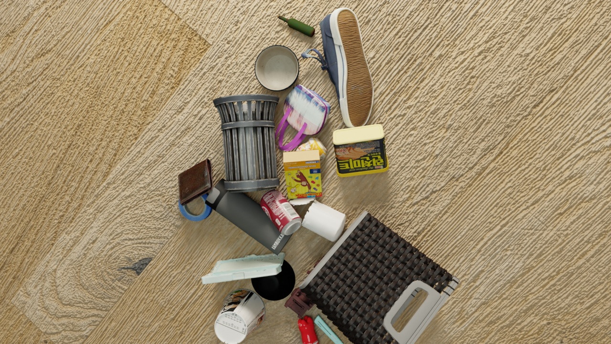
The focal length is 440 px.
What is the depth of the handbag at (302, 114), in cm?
113.3
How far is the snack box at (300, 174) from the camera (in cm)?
111.1
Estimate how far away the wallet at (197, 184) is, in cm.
116.5
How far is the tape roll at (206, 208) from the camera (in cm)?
121.0
